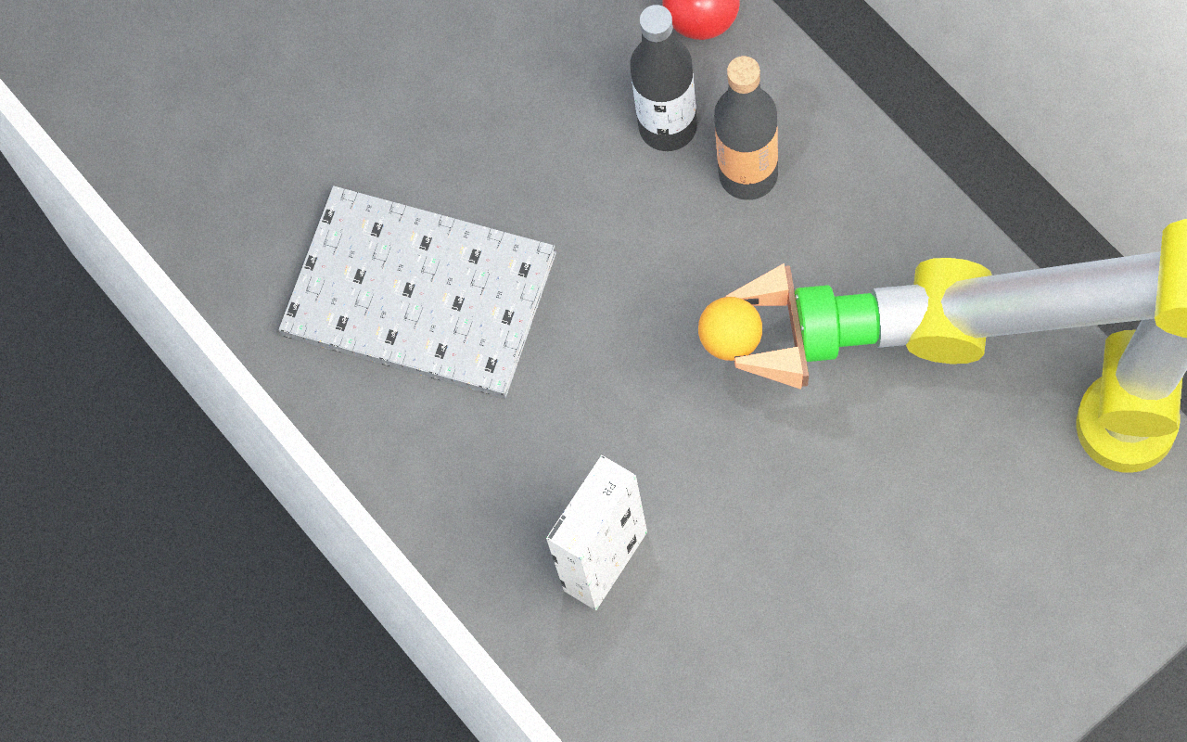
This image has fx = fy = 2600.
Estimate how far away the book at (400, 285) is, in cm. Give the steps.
Real size ≈ 23.8 cm
Endpoints: (305, 259), (530, 322)
Apparent size = √((530 - 305)² + (322 - 259)²) = 234 px
Distance from the camera = focal length × real size / apparent size = 2600 × 23.8 / 234 = 264.4 cm
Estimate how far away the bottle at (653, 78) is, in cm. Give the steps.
Real size ≈ 5.9 cm
Endpoints: (631, 81), (692, 75)
Apparent size = √((692 - 631)² + (81 - 75)²) = 61 px
Distance from the camera = focal length × real size / apparent size = 2600 × 5.9 / 61 = 251.5 cm
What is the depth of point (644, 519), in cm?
245.2
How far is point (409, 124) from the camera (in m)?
2.66
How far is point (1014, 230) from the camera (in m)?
3.40
